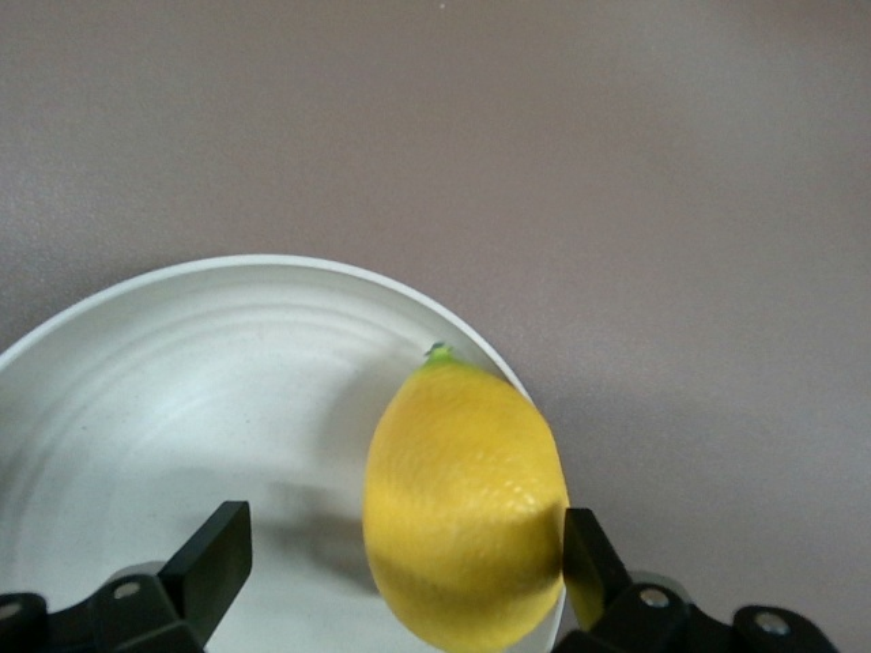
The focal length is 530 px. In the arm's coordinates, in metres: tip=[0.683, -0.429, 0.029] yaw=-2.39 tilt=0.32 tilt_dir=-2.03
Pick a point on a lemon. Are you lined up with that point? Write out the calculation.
Lemon: pixel (463, 505)
Going straight down, the gripper lands at: (406, 531)
Offset right in the image ≈ 0.007 m
Offset up in the image ≈ 0.018 m
Image right, in the arm's axes = (cos(yaw), sin(yaw)) = (cos(-2.39), sin(-2.39)) = (-0.731, -0.683)
Image up, in the arm's axes = (-sin(yaw), cos(yaw)) = (0.683, -0.731)
Move = offset right · image right + offset up · image up = 0.007 · (-0.731, -0.683) + 0.018 · (0.683, -0.731) = (0.007, -0.018) m
Goal = tip + move = (0.683, -0.429) + (0.007, -0.018) = (0.690, -0.447) m
Length of the move = √(0.007² + (-0.018)²) = 0.019 m
Lined up (within 0.02 m)? 0.019 < 0.02, so yes
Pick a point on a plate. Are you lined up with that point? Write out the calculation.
Plate: pixel (162, 407)
Going straight down, the gripper lands at: (406, 531)
Offset right in the image ≈ -0.072 m
Offset up in the image ≈ 0.041 m
Image right, in the arm's axes = (cos(yaw), sin(yaw)) = (cos(-2.39), sin(-2.39)) = (-0.731, -0.683)
Image up, in the arm's axes = (-sin(yaw), cos(yaw)) = (0.683, -0.731)
Move = offset right · image right + offset up · image up = -0.072 · (-0.731, -0.683) + 0.041 · (0.683, -0.731) = (0.081, 0.019) m
Goal = tip + move = (0.683, -0.429) + (0.081, 0.019) = (0.764, -0.410) m
Length of the move = √(0.081² + 0.019²) = 0.083 m
Lined up (within 0.02 m)? 0.083 ≥ 0.02, so no
